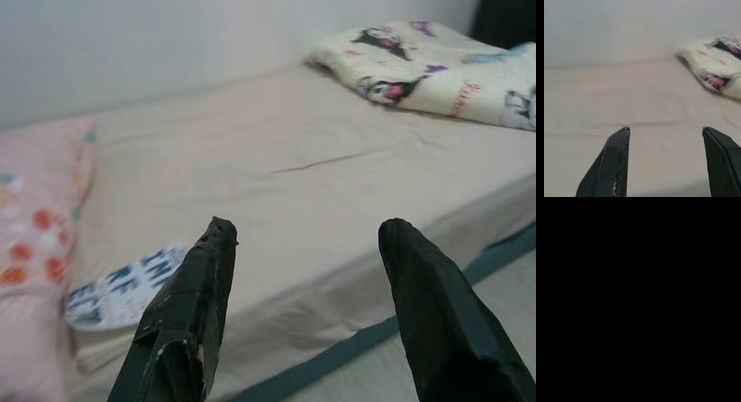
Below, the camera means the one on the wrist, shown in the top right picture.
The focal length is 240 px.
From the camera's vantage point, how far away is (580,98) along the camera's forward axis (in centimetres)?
91.0

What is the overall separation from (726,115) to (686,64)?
17.55 inches

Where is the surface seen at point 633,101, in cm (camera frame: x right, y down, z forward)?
(-3.7, 1.3, 88.8)

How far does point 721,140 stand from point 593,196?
2.05 inches

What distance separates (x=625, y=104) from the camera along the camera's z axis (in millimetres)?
872

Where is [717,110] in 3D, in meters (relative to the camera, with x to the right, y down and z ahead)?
(0.267, 0.041, 0.835)

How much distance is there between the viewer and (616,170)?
7.5 cm

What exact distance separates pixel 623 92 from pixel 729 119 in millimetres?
412

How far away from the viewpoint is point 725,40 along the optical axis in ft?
3.993

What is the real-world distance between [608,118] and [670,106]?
227 millimetres

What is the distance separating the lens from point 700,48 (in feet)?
3.737

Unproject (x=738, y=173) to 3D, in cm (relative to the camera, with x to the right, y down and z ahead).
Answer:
(3.1, 2.4, 7.4)

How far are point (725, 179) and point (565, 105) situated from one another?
85.1 cm

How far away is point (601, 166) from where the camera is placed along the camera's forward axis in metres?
0.077

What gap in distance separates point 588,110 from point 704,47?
65.1cm

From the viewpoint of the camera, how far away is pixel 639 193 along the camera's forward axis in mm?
534

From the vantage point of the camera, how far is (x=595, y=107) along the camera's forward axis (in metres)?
0.855

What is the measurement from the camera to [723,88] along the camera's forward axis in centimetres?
87.5
